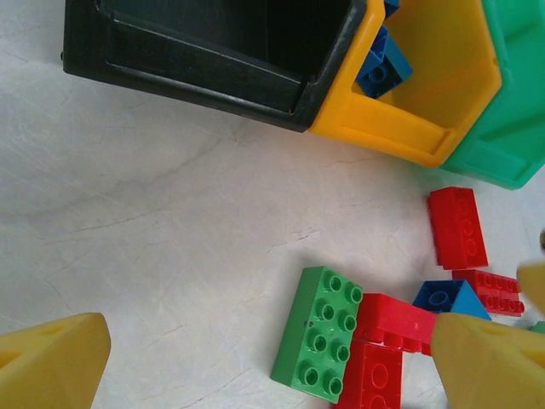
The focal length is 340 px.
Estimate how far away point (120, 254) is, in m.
0.152
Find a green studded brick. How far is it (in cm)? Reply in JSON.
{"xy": [319, 334], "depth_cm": 17.0}
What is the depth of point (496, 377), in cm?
6.9
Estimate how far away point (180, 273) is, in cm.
16.3
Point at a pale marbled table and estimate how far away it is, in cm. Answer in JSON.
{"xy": [127, 222], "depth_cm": 15.6}
